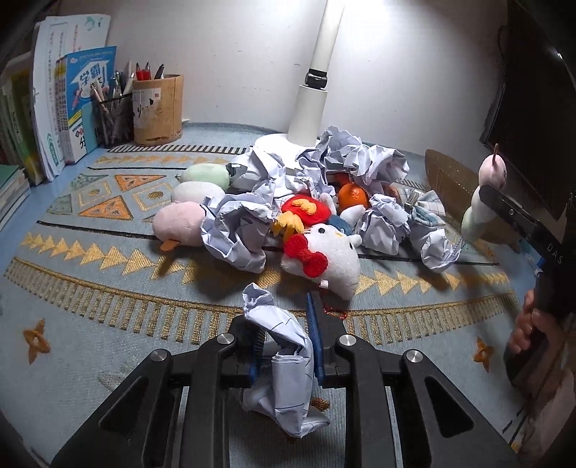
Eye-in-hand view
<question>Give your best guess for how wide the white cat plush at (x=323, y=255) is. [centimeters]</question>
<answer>5.6 centimeters</answer>
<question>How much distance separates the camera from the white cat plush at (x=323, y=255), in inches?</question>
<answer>5.6 inches</answer>
